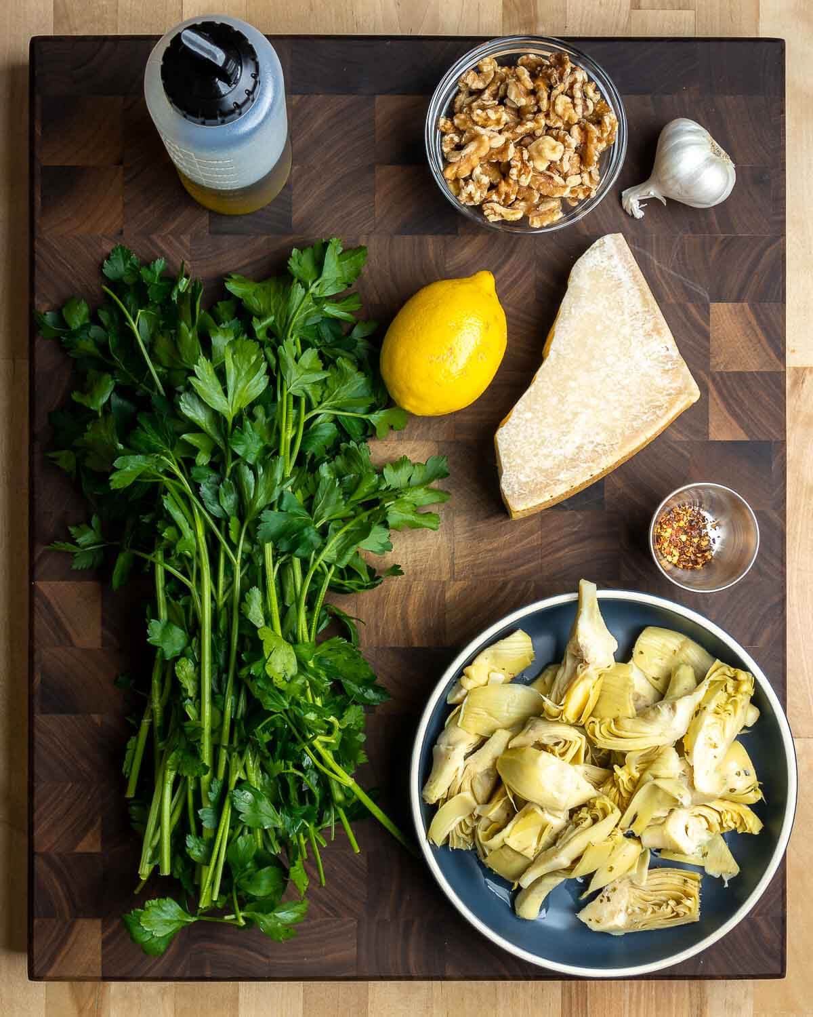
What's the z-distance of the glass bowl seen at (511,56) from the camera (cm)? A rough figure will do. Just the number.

77

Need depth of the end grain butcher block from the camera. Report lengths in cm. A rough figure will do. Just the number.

77

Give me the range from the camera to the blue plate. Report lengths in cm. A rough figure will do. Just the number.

76

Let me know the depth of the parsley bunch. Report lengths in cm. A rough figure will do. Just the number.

70

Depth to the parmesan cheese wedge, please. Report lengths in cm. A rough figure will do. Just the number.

75

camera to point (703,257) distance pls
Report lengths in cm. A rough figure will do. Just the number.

78

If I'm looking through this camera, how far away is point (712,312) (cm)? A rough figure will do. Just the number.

78

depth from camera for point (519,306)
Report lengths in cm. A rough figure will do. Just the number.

77

